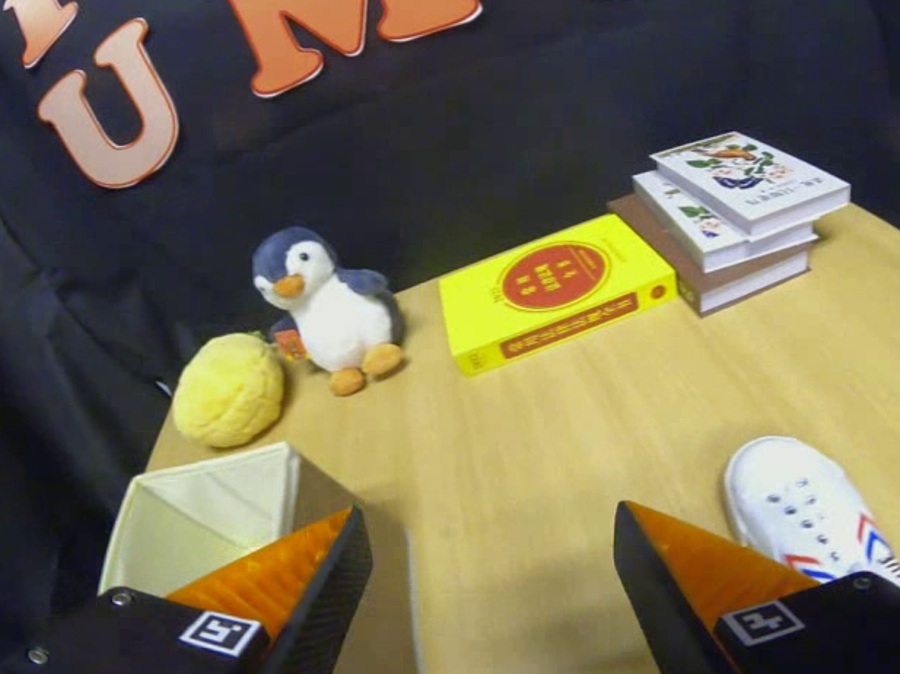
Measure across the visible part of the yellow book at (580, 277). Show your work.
True span ≈ 25.9 cm
Opposite edges: (447, 329), (653, 250)
Apparent span = √((653 − 447)² + (329 − 250)²) = 221 px
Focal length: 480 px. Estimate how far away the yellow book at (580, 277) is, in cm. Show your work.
Depth = focal length × true span ÷ apparent span = 480 × 25.9 ÷ 221 = 56.3 cm
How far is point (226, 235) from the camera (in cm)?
73.9
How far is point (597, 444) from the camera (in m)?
0.39
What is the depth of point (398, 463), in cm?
44.6
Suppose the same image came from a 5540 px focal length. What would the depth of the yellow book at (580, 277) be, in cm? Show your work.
Depth = focal length × true span ÷ apparent span = 5540 × 25.9 ÷ 221 = 649.3 cm
